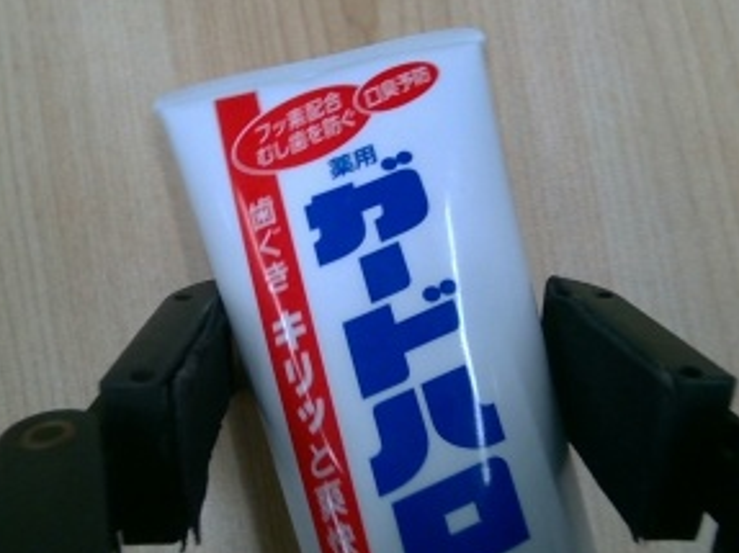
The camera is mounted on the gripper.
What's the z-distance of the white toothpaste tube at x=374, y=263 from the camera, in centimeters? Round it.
8 cm from the camera.

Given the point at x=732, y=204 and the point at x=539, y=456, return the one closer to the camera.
The point at x=539, y=456.

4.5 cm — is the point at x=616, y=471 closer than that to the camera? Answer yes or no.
no

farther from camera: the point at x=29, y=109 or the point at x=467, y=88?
The point at x=29, y=109 is the more distant one.

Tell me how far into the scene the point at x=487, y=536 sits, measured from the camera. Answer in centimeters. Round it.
Estimated at 8 cm.

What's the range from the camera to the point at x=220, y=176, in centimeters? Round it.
8 cm from the camera.

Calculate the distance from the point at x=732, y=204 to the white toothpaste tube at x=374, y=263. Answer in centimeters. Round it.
Somewhere around 8 cm.

